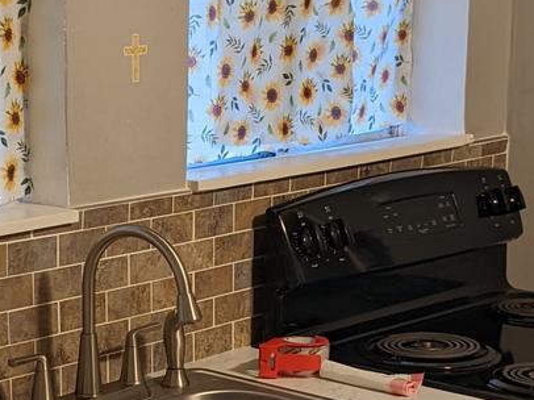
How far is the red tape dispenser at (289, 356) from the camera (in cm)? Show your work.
Edge pixels: (257, 360), (328, 357)
True size ≈ 12.4 cm
Size in pixels = √((328 − 257)² + (360 − 357)²) = 71 px
Focal length ≈ 1570 px
Distance = focal length × true size ÷ size in pixels = 1570 × 12.4 ÷ 71 = 274.2 cm
